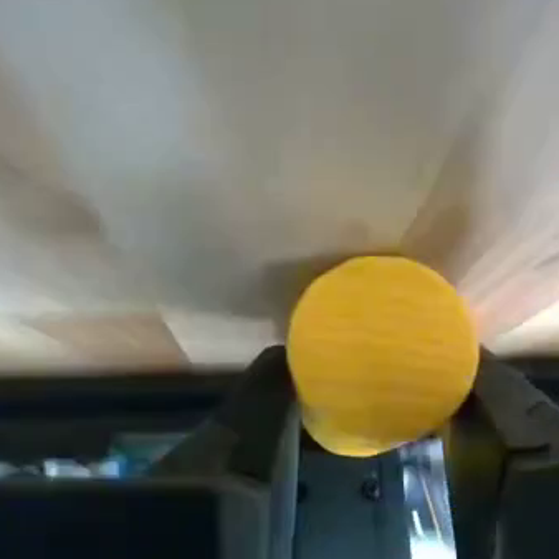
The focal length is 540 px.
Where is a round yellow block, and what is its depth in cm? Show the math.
Position in the image: (384, 351)
Edges: (357, 256), (408, 441)
Apparent span = sqrt((408 - 357)^2 + (441 - 256)^2) = 192 px
True span: about 3.0 cm
Depth = focal length * true span / apparent span = 540 * 3.0 / 192 = 8.4 cm
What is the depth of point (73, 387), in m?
0.163
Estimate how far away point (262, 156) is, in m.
0.062
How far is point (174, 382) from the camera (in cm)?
16.7
